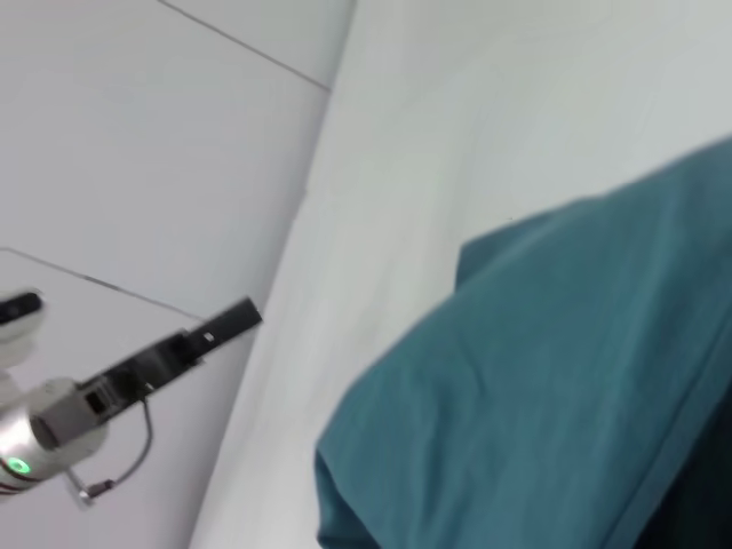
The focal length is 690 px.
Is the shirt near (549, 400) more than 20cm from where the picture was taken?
Yes

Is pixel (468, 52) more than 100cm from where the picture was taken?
No

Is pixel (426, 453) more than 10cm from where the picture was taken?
Yes

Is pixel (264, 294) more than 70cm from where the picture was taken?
Yes

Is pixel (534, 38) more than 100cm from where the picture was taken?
No

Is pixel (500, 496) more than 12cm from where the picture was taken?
Yes

